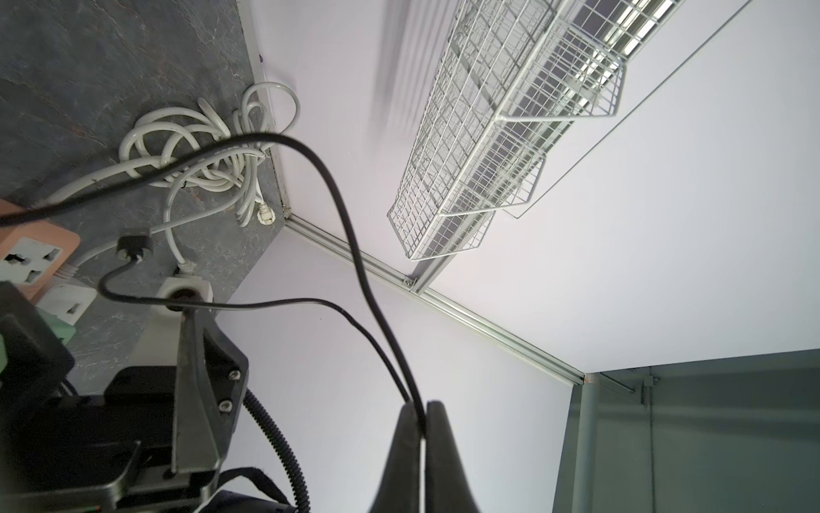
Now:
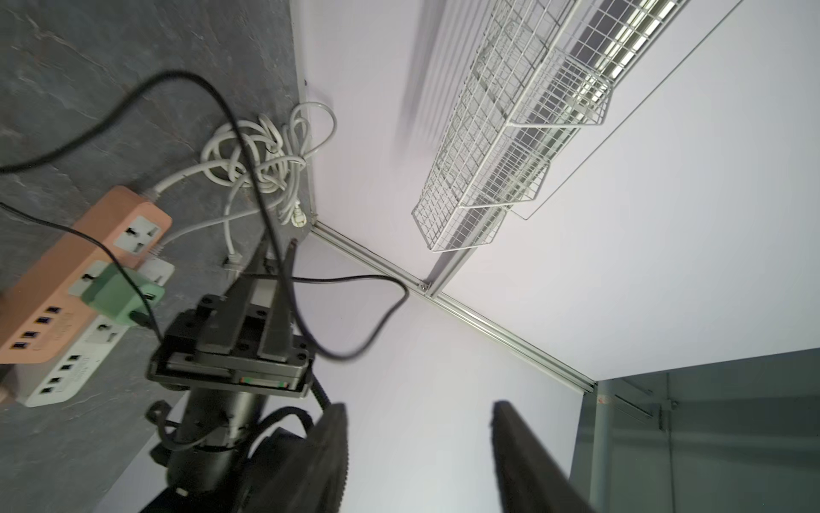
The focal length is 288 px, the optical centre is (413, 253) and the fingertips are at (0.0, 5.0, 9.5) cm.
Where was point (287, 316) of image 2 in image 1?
[194, 395]
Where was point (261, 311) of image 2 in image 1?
[156, 375]
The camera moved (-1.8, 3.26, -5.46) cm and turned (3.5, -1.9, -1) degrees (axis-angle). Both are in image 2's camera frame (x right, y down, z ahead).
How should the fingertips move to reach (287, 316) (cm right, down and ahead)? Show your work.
Match in image 1: (194, 395)
Lens distortion: small
With the camera's turn undone = (194, 395) rotated by (-3.5, 1.9, 1) degrees = (199, 410)
Disparity in y = 410 − 316 = 94 px
Pixels from centre = 410 − 253 = 157 px
Depth = (focal length × move down − pixels from centre × move ahead) / disparity = (288 × 3.26 − 157 × (-5.46)) / 94 = (938.88 − (-857.22)) / 94 = 1796.1 / 94 = 19.1 cm
Right of the camera ≈ -8.4 cm
Down from the camera ≈ 4.0 cm
Offset = (right, down, depth) − fingertips = (-8.4, 4.0, 19.1) − (0.0, 5.0, 9.5) = (-8.4, -1.0, 9.6) cm
Between the fingers? no
